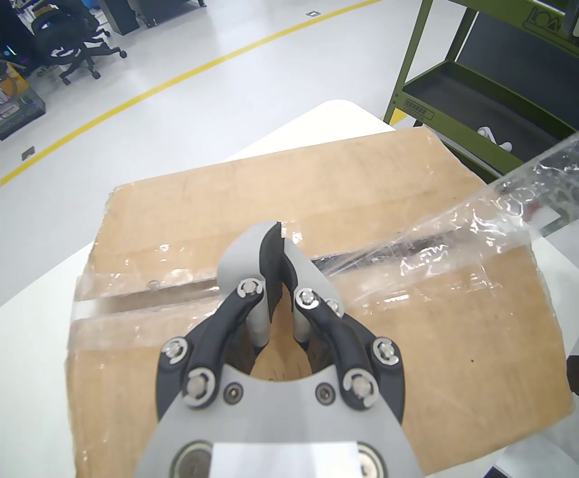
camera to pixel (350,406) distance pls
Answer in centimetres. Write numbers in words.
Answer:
Six centimetres
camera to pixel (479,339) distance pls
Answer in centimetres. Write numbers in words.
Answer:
Thirteen centimetres
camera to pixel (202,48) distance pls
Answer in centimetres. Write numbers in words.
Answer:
One hundred ninety-five centimetres
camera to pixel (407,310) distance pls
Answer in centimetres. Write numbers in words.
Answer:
Thirteen centimetres
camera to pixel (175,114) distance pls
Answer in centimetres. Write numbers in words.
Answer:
One hundred fifty-three centimetres
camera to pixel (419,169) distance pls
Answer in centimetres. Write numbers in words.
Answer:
Eighteen centimetres
